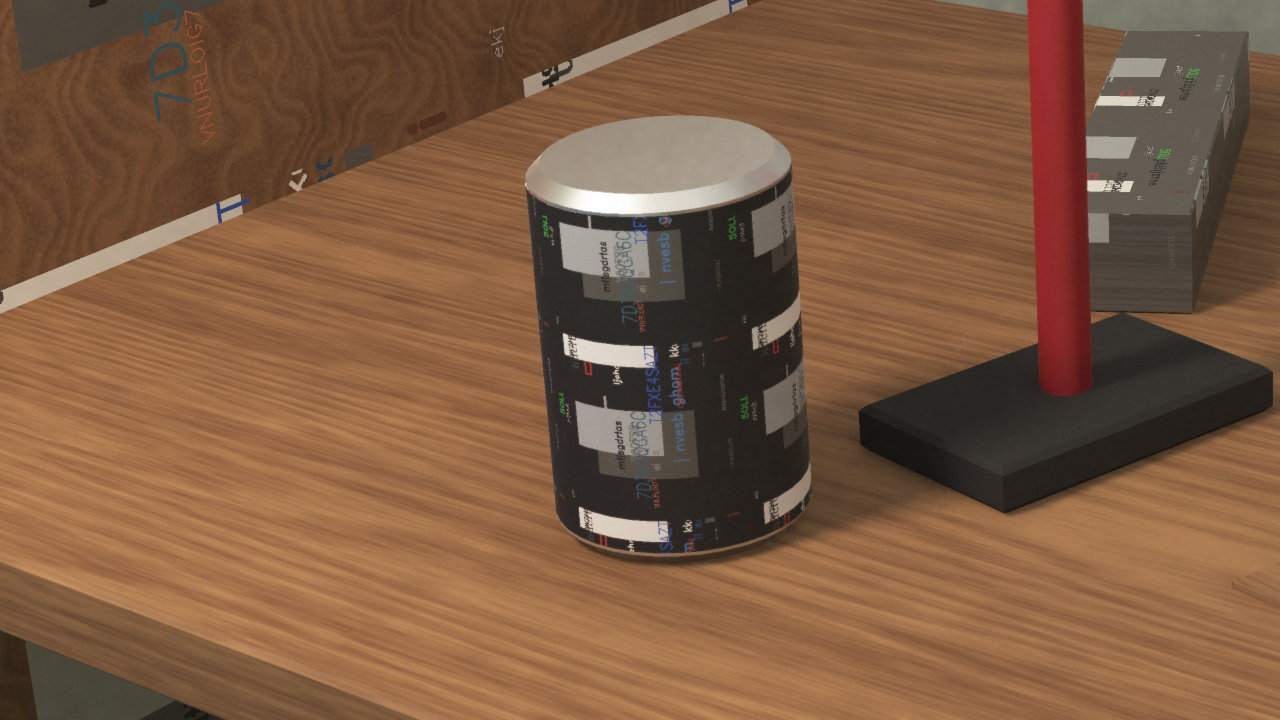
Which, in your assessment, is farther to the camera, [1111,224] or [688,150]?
[1111,224]

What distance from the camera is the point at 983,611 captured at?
88.5 cm

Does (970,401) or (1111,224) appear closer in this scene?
(970,401)

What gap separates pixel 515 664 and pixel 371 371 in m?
0.219

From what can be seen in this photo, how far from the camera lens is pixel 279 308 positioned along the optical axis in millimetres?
1134

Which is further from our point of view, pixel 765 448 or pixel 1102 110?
pixel 1102 110

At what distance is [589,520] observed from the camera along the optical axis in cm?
92.9

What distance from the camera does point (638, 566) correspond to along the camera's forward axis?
0.927m

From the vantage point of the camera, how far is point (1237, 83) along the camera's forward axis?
1188 millimetres

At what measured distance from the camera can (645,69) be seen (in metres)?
1.355

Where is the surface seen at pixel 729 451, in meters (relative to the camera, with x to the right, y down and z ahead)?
(0.025, 0.025, 0.912)

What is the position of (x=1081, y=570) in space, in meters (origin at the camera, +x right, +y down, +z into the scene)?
(0.121, 0.058, 0.904)

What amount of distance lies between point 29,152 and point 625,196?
0.334 meters

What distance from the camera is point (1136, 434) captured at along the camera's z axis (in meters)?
0.960

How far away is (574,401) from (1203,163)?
282mm

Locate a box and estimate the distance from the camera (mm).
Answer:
(1163, 165), 1096 mm

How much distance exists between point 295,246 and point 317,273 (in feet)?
0.102

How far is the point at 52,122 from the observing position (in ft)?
3.776
